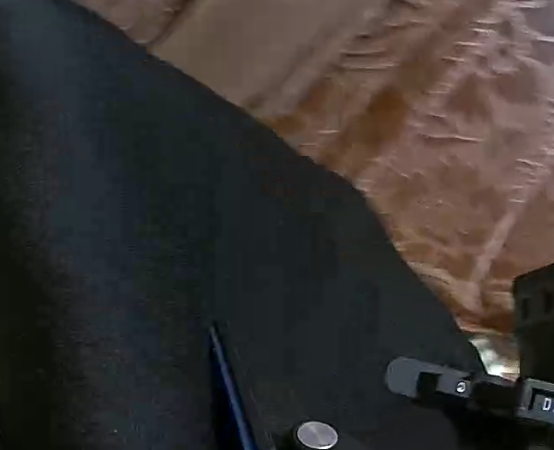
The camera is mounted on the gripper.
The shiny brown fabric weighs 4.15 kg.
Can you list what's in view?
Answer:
dark cloth-like item, shiny brown fabric, gripper parts
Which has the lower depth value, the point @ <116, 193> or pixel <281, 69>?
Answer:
The point @ <116, 193>
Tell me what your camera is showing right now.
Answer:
A large, dark, cloth-like item fills much of the view beside a shiny, patterned brown fabric, with parts of a gripper at the edges.
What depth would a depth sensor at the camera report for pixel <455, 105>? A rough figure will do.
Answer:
About 51 centimetres
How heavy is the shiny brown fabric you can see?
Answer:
The brown fabric weighs 4.15 kg.
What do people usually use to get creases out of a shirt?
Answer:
an iron
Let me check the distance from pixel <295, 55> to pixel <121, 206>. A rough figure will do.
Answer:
About 29 centimetres
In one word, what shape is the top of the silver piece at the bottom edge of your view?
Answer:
round
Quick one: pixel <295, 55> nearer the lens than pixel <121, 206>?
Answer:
No
